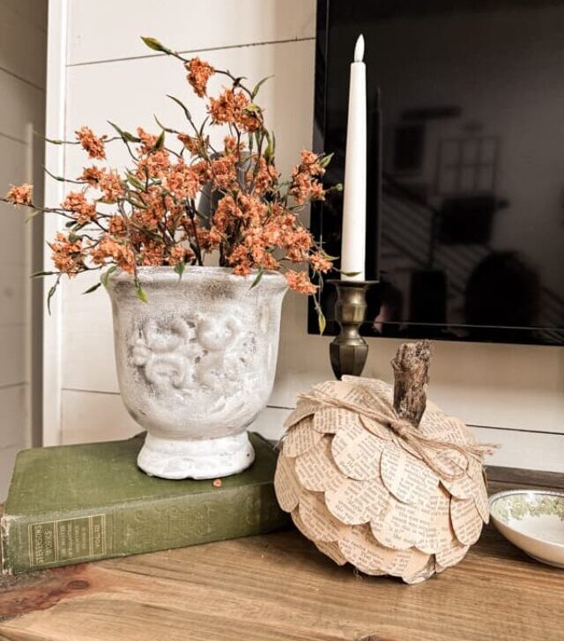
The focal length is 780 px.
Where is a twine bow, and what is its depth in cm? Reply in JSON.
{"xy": [405, 430], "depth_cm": 53.6}
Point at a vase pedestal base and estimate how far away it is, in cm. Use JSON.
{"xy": [196, 457], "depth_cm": 60.1}
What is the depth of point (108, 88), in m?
0.87
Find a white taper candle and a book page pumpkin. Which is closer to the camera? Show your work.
White taper candle: pixel (355, 173), depth ≈ 64.7 cm
Book page pumpkin: pixel (383, 474), depth ≈ 51.4 cm
Depths: 51.4 < 64.7
Closer to the camera: book page pumpkin
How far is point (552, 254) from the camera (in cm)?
69.5
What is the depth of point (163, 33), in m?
0.85
